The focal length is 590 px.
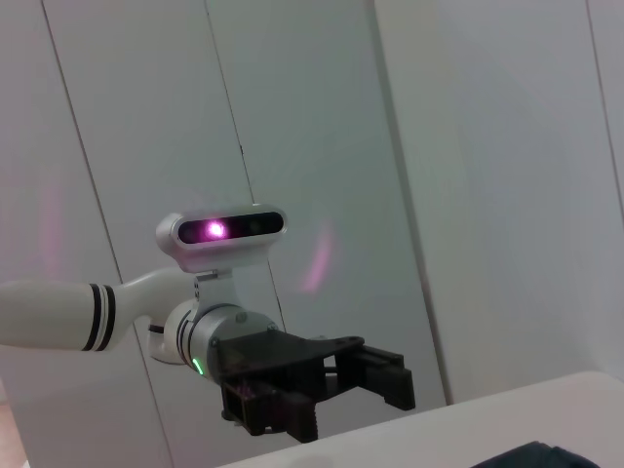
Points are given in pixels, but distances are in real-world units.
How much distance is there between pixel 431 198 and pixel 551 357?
0.455 m

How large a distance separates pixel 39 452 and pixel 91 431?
144 millimetres

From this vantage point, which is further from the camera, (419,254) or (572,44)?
(419,254)

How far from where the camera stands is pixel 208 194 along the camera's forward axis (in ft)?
4.744

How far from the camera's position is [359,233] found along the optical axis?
1.435 m

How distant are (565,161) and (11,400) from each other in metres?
1.405

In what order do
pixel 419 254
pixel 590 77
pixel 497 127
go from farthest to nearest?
pixel 419 254, pixel 497 127, pixel 590 77

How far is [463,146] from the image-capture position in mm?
1002

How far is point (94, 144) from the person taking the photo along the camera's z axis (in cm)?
144.6

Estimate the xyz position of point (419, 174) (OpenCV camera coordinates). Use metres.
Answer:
(0.217, -0.133, 1.269)

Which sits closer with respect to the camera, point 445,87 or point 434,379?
point 445,87

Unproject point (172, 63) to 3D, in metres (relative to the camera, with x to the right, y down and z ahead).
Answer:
(-0.352, -0.413, 1.429)

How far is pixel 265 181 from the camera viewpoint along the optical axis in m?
1.438

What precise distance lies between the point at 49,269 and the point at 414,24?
103.2 cm

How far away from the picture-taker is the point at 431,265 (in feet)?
4.323

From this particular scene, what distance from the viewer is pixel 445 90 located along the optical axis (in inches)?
40.58

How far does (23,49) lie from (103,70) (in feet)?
0.641

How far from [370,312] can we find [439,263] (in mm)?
267

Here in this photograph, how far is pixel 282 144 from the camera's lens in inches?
56.33

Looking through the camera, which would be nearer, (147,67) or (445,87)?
(445,87)

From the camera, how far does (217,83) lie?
1.428m

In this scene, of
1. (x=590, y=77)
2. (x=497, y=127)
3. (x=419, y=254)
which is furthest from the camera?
(x=419, y=254)

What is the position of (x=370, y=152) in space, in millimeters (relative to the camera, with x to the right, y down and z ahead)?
(123, -200, 1420)
